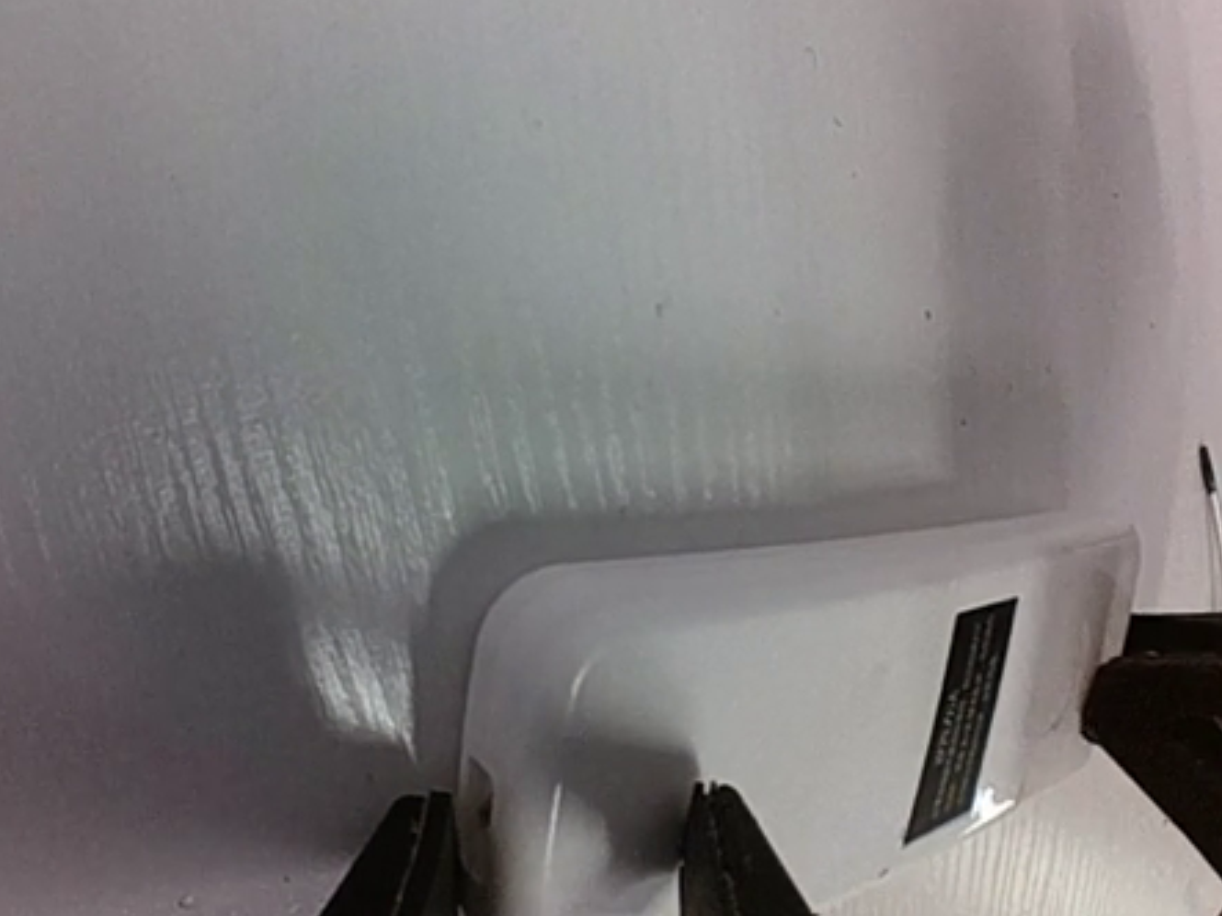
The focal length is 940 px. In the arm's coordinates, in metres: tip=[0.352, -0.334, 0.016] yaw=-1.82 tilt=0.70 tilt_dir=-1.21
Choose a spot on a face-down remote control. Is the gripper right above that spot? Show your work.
Face-down remote control: pixel (784, 702)
Spot straight below the gripper: (562, 838)
Gap right in the image: about 0.023 m
Gap up in the image: about 0.013 m
Image right, in the arm's axes = (cos(yaw), sin(yaw)) = (cos(-1.82), sin(-1.82)) = (-0.247, -0.969)
Image up, in the arm's axes = (-sin(yaw), cos(yaw)) = (0.969, -0.247)
Move = gap right * image right + gap up * image up = 0.023 * (-0.247, -0.969) + 0.013 * (0.969, -0.247) = (0.007, -0.025) m
New position = tip + move = (0.352, -0.334) + (0.007, -0.025) = (0.359, -0.359) m
Length of the move = sqrt(0.007^2 + (-0.025)^2) = 0.026 m
Lined up (within 0.02 m)? 0.026 >= 0.02, so no
